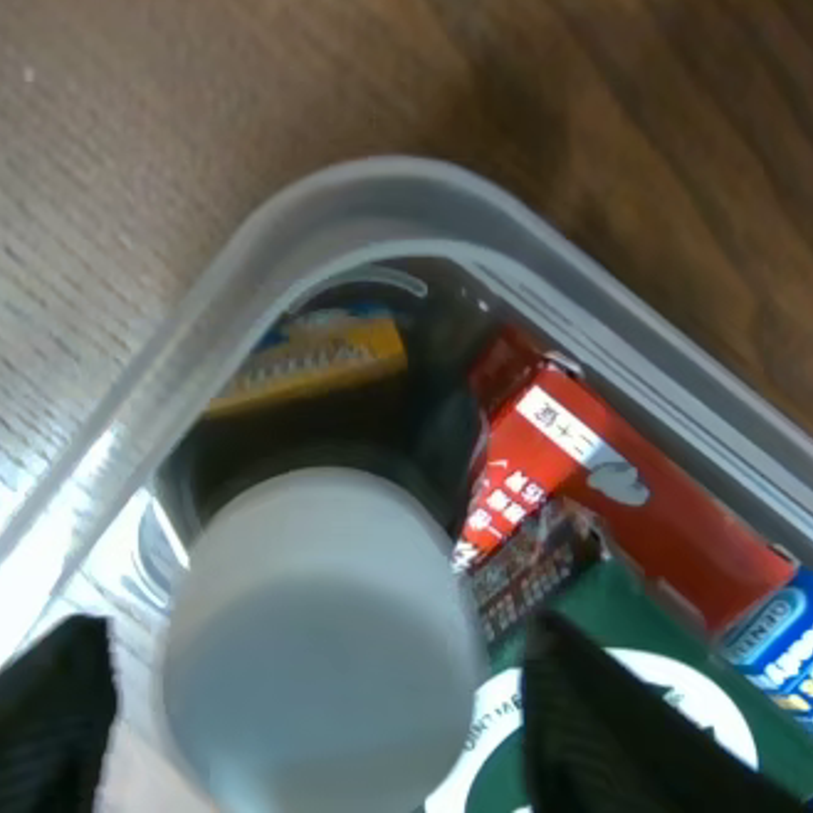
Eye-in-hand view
How do I reposition the tool tip sideways and up or down so it's aimed at the container at pixel 406,216? Report lengths in millimetres. Tell me briefly.
25 mm right and 26 mm up, then it's aligned.

From the wrist camera view, how far is the blue box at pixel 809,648 from the fingertips? Report lengths in millimetres. Tell me briefly.
Roughly 125 mm.

how much further does the gripper need to advance to be level with the container at pixel 406,216
Report lengths in millimetres. Tell me briefly.
99 mm forward.

